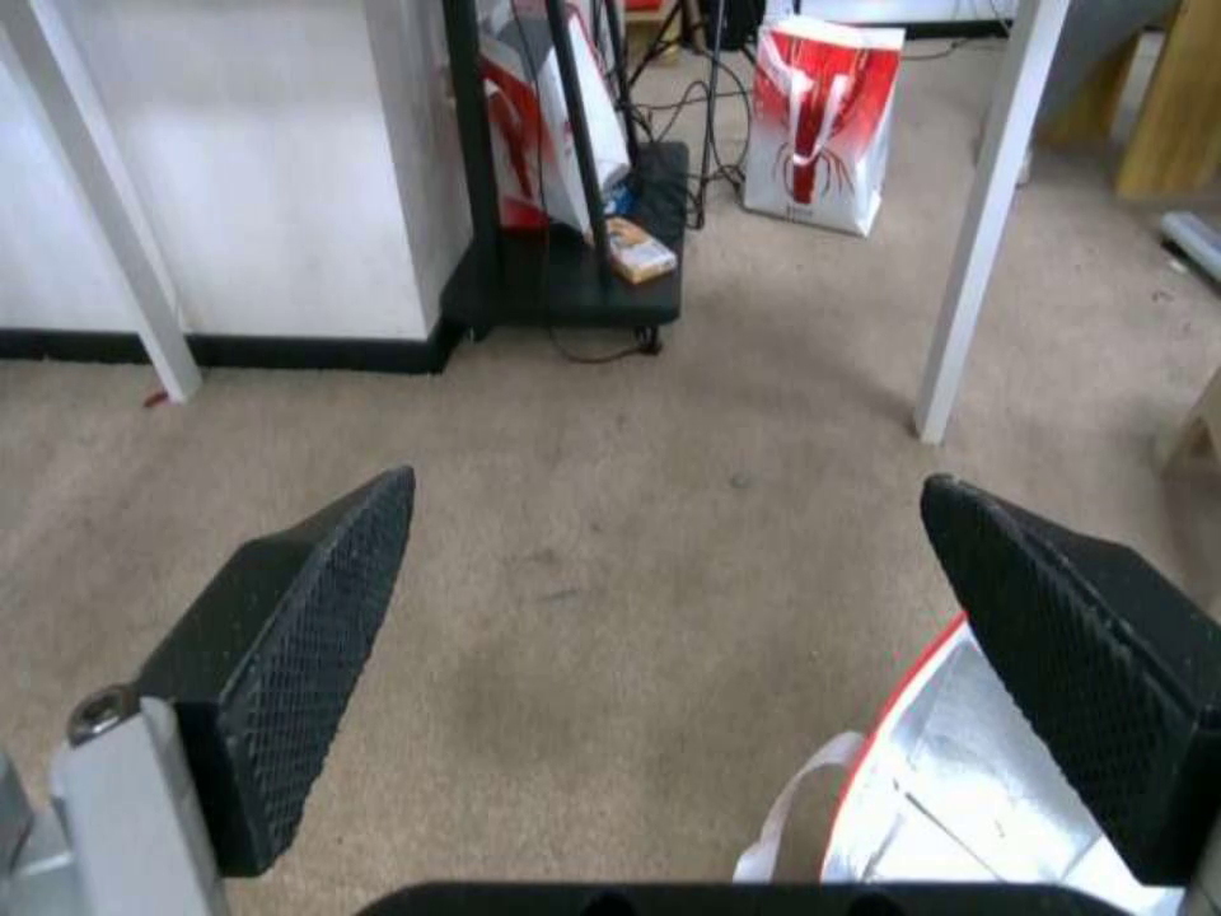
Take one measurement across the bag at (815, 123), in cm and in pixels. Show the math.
Real size ≈ 27.4 cm
Endpoints: (755, 115), (889, 133)
Size in the image = √((889 - 755)² + (133 - 115)²) = 135 px
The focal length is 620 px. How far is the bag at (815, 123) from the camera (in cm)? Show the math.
Depth = focal length × real size / size in the image = 620 × 27.4 / 135 = 125.8 cm
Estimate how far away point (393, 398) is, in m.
1.004
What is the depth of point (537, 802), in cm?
57.5
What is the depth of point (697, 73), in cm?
212.8
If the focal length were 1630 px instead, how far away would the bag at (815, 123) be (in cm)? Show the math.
Depth = focal length × real size / size in the image = 1630 × 27.4 / 135 = 330.8 cm
